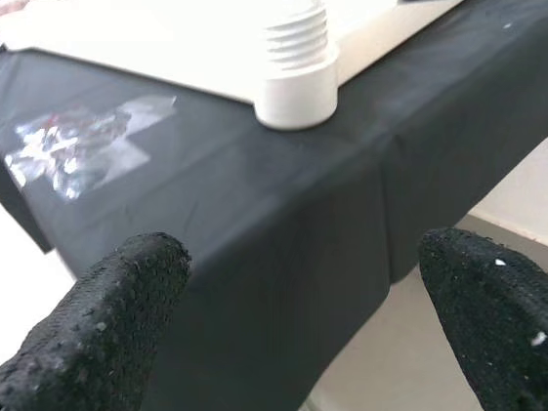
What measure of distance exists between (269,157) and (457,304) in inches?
5.92

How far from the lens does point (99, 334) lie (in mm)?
61

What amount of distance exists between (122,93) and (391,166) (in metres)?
0.24

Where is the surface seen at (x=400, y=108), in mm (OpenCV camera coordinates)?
(78, -59, 243)

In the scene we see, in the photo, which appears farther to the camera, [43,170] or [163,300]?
[43,170]

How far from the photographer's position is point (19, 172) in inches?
10.16

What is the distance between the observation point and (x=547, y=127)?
355 millimetres

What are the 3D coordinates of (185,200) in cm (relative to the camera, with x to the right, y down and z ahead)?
(-4.5, -0.3, 20.2)

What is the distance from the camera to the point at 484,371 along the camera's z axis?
7.5cm

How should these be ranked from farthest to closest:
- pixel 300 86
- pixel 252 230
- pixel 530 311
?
pixel 300 86 > pixel 252 230 > pixel 530 311

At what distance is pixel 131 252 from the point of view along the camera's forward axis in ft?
0.27

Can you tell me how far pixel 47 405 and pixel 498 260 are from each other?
3.08 inches

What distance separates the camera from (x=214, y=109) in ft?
0.92

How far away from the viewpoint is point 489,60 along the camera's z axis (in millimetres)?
275

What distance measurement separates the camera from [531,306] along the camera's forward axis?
64 millimetres

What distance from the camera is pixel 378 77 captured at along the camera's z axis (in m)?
0.28

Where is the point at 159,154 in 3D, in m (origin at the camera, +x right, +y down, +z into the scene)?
(-0.070, -0.031, 0.243)

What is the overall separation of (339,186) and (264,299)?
0.07 m

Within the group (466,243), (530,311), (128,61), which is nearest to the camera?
(530,311)

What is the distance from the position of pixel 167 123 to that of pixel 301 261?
14.5 centimetres

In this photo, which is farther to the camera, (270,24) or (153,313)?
(270,24)

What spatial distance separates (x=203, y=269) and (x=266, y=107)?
0.384 ft

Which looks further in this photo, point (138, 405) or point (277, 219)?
point (277, 219)
